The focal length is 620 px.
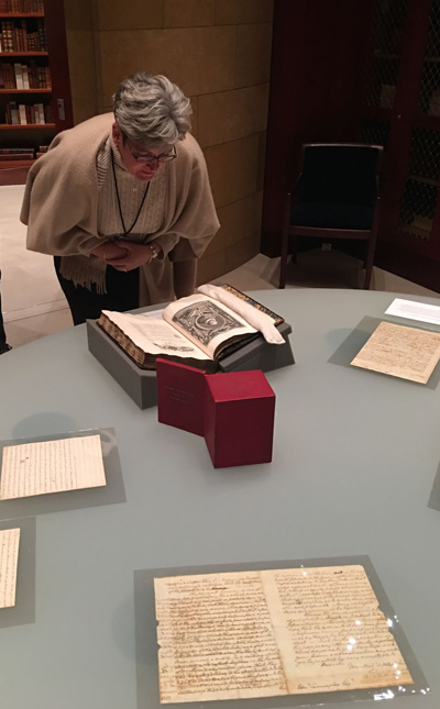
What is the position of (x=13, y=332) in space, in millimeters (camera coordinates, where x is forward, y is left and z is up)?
(3141, 1040, 111)

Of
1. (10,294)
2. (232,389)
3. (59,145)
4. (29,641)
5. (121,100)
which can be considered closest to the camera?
(29,641)

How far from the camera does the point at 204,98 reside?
3.21 meters

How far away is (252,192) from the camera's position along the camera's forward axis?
3.88m

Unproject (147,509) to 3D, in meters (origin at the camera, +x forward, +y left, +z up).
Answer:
(1.04, 0.12, -0.26)

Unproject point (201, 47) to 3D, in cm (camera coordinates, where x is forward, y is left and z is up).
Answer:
(307, 9, 151)

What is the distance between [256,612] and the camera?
857 mm

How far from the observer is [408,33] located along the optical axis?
3.51 meters

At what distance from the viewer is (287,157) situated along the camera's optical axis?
12.6 feet

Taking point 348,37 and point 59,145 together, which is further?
point 348,37

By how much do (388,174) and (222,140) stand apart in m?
1.12

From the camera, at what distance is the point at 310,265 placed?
414 centimetres

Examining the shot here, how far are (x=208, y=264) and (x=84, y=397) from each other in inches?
97.4

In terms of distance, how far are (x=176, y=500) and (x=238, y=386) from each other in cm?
23

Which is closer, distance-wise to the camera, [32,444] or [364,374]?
[32,444]

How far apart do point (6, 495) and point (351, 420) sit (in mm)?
676

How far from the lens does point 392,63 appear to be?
3.75 meters

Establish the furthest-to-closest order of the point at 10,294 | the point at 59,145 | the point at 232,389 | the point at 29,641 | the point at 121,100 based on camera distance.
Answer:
1. the point at 10,294
2. the point at 59,145
3. the point at 121,100
4. the point at 232,389
5. the point at 29,641

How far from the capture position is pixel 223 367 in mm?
1296

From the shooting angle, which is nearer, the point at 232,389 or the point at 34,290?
the point at 232,389

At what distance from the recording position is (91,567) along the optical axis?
925 millimetres

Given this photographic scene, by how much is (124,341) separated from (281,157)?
2804mm

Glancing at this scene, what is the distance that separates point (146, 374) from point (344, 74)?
10.7 ft
